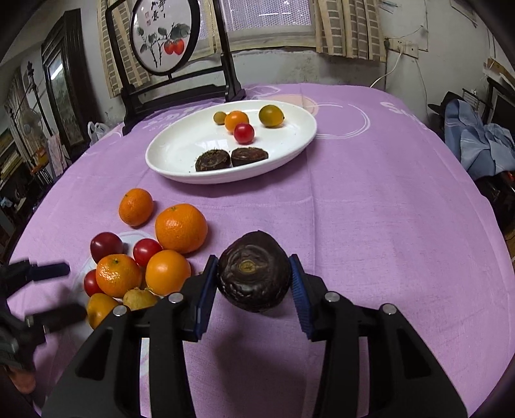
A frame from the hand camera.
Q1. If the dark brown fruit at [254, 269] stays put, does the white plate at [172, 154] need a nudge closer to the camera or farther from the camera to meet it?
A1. closer

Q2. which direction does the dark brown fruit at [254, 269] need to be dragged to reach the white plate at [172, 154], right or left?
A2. left

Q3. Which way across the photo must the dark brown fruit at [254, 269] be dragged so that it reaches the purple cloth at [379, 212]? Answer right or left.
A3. right

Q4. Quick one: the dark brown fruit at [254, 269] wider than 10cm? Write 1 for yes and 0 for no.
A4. 0

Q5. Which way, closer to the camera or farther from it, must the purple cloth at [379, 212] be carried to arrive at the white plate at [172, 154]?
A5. farther

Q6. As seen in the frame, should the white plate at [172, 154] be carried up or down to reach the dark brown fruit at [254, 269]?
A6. down

